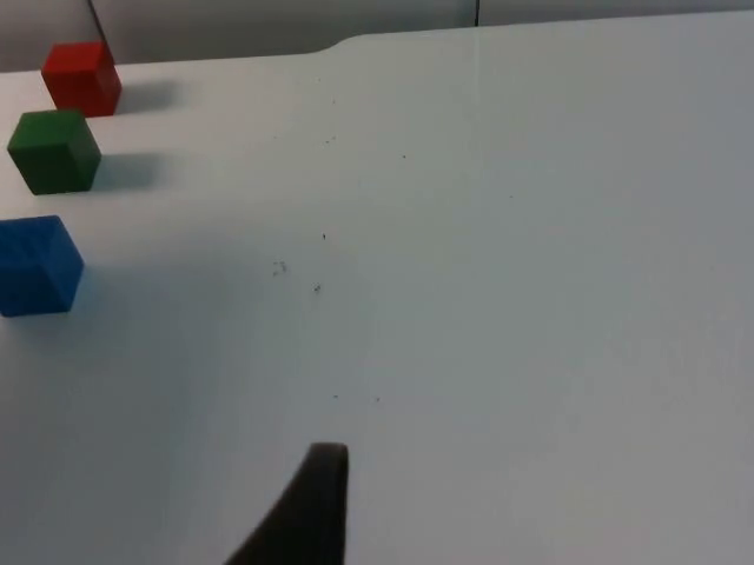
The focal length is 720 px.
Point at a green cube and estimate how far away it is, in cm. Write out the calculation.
Pixel: (53, 150)
Endpoints: (50, 110), (57, 192)
Span in pixels = sqrt((57 - 50)^2 + (192 - 110)^2) = 82 px
Real span ≈ 6.8 cm
Distance from the camera = focal length * real span / span in pixels = 720 * 6.8 / 82 = 59.7 cm
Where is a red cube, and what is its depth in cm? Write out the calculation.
Pixel: (79, 73)
Endpoints: (45, 82), (118, 77)
Span in pixels = sqrt((118 - 45)^2 + (82 - 77)^2) = 73 px
Real span ≈ 6.5 cm
Distance from the camera = focal length * real span / span in pixels = 720 * 6.5 / 73 = 64.1 cm
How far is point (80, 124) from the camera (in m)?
0.605
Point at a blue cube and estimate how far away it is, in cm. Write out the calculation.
Pixel: (40, 259)
Endpoints: (41, 217), (41, 313)
Span in pixels = 313 - 217 = 96 px
Real span ≈ 6.9 cm
Distance from the camera = focal length * real span / span in pixels = 720 * 6.9 / 96 = 51.8 cm
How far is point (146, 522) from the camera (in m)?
0.414
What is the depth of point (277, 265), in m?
0.540
